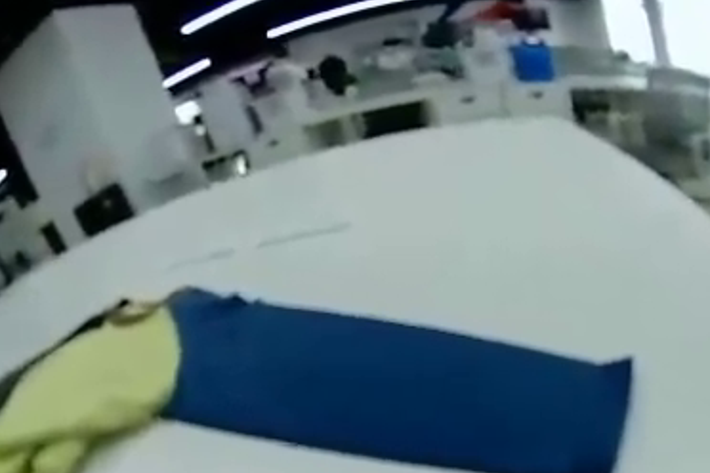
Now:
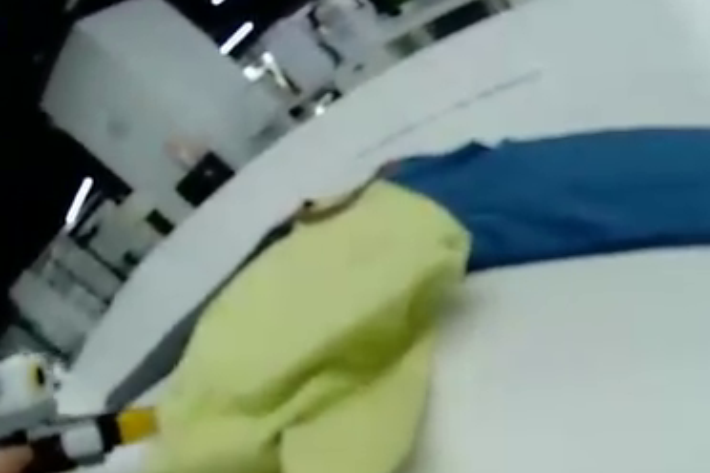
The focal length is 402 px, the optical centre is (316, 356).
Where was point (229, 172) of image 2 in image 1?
[126, 212]
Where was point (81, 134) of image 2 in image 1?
[13, 127]
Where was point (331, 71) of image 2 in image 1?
[247, 139]
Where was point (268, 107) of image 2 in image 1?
[179, 157]
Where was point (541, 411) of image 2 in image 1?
out of view
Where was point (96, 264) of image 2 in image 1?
out of view
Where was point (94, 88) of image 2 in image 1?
[39, 85]
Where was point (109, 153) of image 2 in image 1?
[30, 156]
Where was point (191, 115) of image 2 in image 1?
[112, 143]
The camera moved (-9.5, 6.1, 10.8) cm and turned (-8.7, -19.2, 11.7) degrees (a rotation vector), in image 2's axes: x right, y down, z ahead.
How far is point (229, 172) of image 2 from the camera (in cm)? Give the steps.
Same point in image 1: (126, 212)
Lens distortion: too large to triangulate
Estimated depth ≈ 251.1 cm
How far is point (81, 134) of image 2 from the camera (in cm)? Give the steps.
Same point in image 1: (13, 127)
Lens distortion: too large to triangulate
Estimated depth ≈ 244.2 cm
